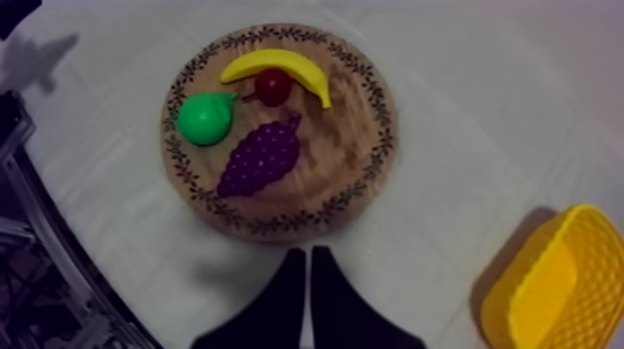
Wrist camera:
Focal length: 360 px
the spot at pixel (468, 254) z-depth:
42.7 cm
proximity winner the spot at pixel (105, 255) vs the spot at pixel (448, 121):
The spot at pixel (105, 255)
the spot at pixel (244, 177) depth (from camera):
40.0 cm
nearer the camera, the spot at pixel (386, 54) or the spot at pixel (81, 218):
The spot at pixel (81, 218)
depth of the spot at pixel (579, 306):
40.3 cm
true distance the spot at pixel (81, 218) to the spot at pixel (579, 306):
71.5 cm
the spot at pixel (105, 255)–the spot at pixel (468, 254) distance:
46.8 cm
